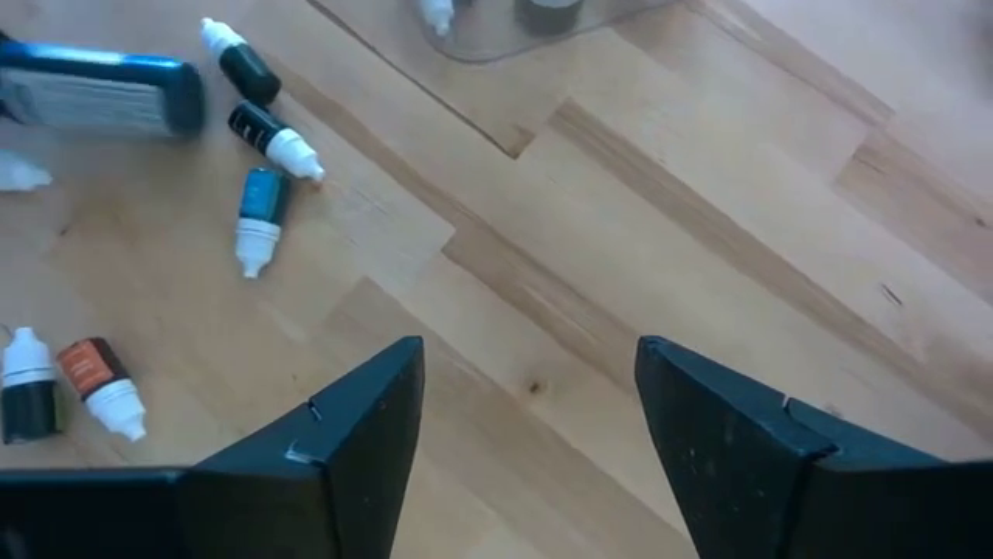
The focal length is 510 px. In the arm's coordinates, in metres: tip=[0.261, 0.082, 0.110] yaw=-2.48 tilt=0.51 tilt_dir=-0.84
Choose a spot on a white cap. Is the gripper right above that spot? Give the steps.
White cap: at (256, 233)
Where the gripper would land: (529, 360)
Gap right in the image: about -0.120 m
Gap up in the image: about 0.054 m
Image right, in the arm's axes = (cos(yaw), sin(yaw)) = (cos(-2.48), sin(-2.48)) = (-0.789, -0.614)
Image up, in the arm's axes = (-sin(yaw), cos(yaw)) = (0.614, -0.789)
Move = gap right * image right + gap up * image up = -0.120 * (-0.789, -0.614) + 0.054 * (0.614, -0.789) = (0.128, 0.031) m
Target = tip + move = (0.261, 0.082) + (0.128, 0.031) = (0.389, 0.113) m
Distance to move = sqrt(0.128^2 + 0.031^2) = 0.132 m
Lined up (within 0.02 m)? 0.132 >= 0.02, so no
